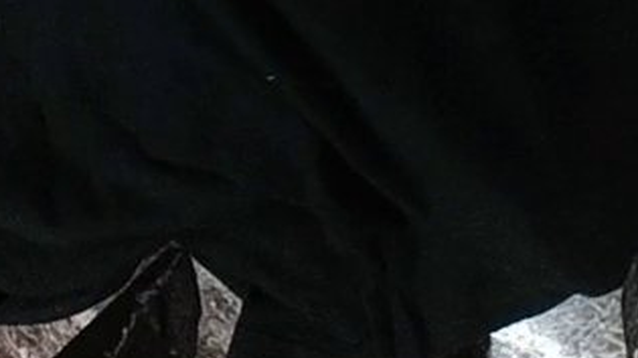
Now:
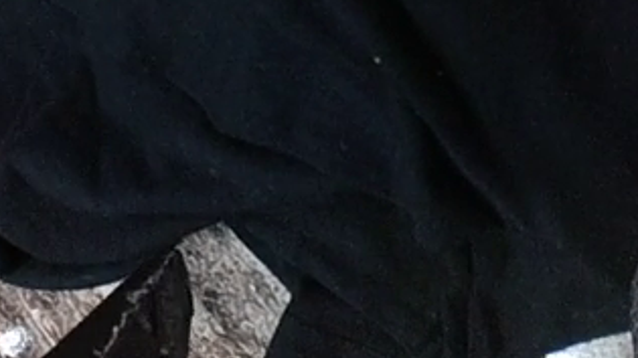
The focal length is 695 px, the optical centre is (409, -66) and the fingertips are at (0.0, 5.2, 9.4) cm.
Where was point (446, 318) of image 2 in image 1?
[370, 314]
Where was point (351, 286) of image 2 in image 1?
[292, 291]
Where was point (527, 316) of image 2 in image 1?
[443, 306]
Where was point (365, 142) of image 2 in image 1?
[274, 155]
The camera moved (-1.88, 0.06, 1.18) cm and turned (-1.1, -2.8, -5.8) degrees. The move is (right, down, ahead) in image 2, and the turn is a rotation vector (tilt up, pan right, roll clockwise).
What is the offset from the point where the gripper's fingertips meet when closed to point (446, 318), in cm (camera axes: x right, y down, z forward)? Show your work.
Match in image 1: (370, 314)
Lens distortion: too large to triangulate
Depth by eye ≈ 14.5 cm
Right of the camera ≈ 0.9 cm
Down from the camera ≈ 9.0 cm
Offset = (right, down, depth) - fingertips = (0.9, 9.0, 14.5) - (0.0, 5.2, 9.4) = (0.9, 3.8, 5.1) cm
Between the fingers? no
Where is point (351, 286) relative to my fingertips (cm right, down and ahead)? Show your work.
Match in image 1: (292, 291)
Lens distortion: too large to triangulate
Depth by eye ≈ 16.9 cm
Right of the camera ≈ -1.5 cm
Down from the camera ≈ 9.4 cm
Offset = (right, down, depth) - fingertips = (-1.5, 9.4, 16.9) - (0.0, 5.2, 9.4) = (-1.5, 4.2, 7.5) cm
Between the fingers? no
